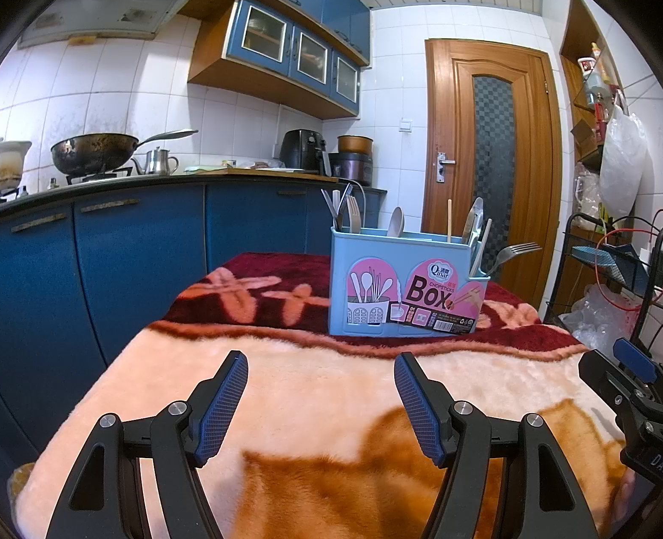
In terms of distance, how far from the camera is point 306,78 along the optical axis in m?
1.108

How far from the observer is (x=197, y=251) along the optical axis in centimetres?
68.3

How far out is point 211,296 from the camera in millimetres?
329

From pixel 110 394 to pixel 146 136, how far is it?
1137 mm

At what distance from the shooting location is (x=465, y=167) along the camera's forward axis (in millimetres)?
1283

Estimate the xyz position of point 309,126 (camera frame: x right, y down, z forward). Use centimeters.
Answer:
(-14.8, -101.7, 166.0)

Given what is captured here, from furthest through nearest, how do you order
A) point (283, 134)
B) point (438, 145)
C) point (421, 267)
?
point (283, 134) > point (438, 145) > point (421, 267)

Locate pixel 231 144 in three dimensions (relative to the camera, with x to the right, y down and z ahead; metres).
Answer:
(-0.516, -0.666, 1.206)

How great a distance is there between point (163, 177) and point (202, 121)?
0.737m

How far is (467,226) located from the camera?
0.313 metres

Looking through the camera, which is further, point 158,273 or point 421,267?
point 158,273

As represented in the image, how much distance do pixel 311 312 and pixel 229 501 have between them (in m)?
0.240

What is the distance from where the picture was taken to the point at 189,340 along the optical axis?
0.228 meters

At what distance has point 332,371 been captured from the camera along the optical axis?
207mm

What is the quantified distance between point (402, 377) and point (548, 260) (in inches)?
64.05

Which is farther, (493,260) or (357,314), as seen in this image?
(493,260)

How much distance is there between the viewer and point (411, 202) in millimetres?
1587

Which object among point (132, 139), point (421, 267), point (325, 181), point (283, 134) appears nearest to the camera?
point (421, 267)

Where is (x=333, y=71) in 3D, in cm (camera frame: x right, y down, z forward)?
(2.1, -120.4, 125.9)

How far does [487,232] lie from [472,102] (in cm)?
142.0

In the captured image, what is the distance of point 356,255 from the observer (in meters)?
0.253

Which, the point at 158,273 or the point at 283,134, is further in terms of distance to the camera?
the point at 283,134

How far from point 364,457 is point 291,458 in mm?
44
